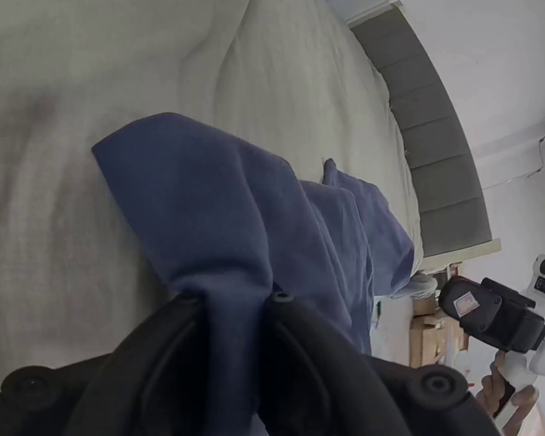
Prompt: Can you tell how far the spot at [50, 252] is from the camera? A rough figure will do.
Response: 7 centimeters

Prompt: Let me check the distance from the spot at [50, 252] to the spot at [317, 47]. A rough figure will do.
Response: 49 centimeters

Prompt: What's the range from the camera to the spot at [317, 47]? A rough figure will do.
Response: 40 centimeters

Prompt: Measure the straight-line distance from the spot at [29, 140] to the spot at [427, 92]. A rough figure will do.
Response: 118 centimeters

